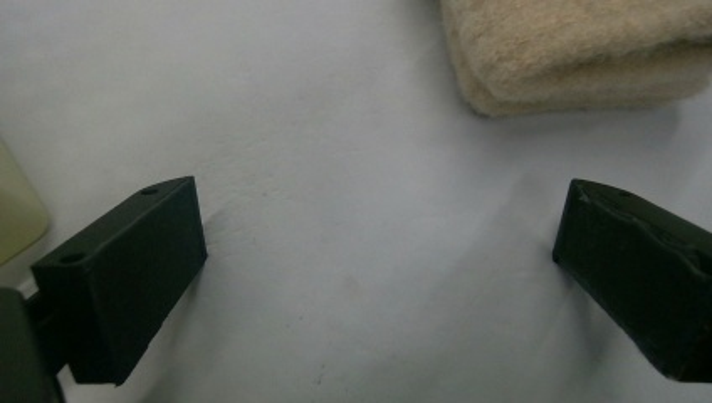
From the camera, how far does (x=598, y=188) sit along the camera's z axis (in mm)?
78

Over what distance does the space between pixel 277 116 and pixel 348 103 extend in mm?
23

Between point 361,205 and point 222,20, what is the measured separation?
8.7 cm

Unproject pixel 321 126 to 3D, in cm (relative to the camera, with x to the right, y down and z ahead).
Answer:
(-1.1, -2.3, 11.3)

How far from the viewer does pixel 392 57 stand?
125 mm

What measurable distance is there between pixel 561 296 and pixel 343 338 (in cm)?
5.7

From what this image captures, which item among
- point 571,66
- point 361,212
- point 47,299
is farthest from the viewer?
point 361,212

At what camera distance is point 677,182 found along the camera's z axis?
0.11 m

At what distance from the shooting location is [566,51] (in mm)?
76

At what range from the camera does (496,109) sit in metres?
0.11

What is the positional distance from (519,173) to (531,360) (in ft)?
0.17

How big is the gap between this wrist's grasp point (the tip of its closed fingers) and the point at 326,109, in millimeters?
37

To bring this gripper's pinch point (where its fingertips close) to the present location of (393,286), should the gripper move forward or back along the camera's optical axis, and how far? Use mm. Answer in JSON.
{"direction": "back", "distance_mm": 18}

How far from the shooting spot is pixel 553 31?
0.250 ft

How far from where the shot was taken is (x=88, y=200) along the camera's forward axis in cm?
10.2

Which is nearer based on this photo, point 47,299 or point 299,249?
point 47,299

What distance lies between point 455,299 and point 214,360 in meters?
0.06

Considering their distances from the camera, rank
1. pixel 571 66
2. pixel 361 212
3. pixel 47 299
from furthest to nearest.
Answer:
pixel 361 212 → pixel 571 66 → pixel 47 299

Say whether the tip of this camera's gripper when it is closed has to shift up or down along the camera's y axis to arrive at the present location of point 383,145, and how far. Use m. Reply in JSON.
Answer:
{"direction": "up", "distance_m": 0.019}

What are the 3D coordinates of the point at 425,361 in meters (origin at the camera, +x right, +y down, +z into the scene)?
(0.017, 0.038, 0.086)

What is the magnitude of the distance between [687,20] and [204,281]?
121mm

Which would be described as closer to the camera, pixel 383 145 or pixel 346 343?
pixel 346 343

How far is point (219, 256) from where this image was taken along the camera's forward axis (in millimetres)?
96

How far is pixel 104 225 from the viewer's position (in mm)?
64

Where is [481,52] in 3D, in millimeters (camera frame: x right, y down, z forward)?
(29, -35, 85)

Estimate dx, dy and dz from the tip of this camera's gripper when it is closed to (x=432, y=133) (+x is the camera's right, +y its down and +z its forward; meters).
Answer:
(0.014, -0.023, 0.001)

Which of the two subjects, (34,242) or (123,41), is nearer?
(34,242)
